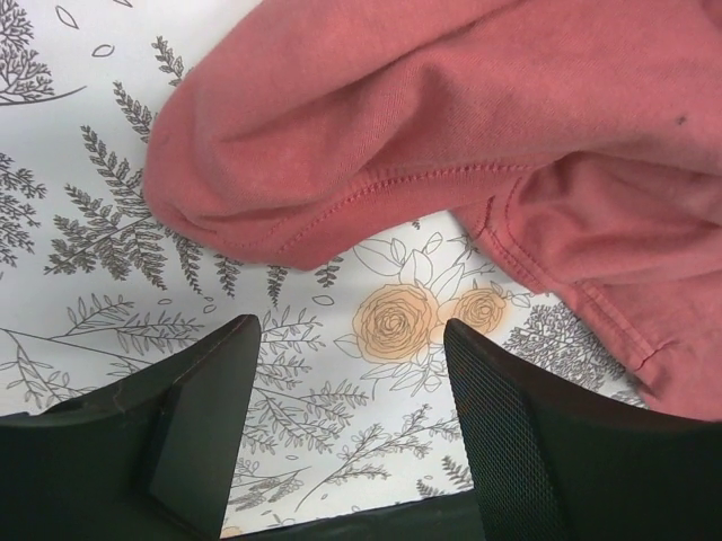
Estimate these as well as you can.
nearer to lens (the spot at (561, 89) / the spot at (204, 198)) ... the spot at (561, 89)
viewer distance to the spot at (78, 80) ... 13.9 centimeters
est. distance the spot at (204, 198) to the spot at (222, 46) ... 4.3 centimeters
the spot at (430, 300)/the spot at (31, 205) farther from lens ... the spot at (430, 300)
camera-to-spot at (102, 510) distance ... 6.3 centimeters
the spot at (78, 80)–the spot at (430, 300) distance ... 15.5 centimeters
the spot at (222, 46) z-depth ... 12.2 centimeters
